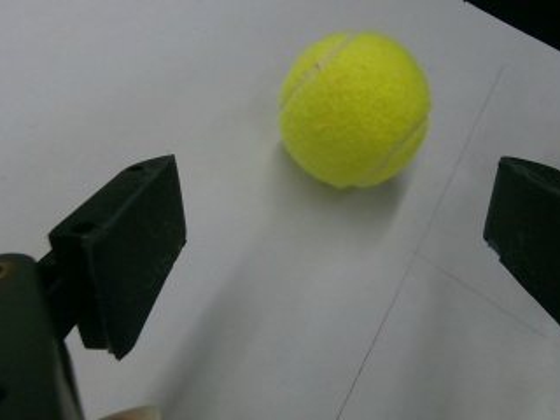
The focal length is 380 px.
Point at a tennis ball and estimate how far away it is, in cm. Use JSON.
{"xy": [354, 91], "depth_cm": 14.0}
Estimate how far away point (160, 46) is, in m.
0.21
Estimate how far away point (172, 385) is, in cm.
13.0
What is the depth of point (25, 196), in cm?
15.2
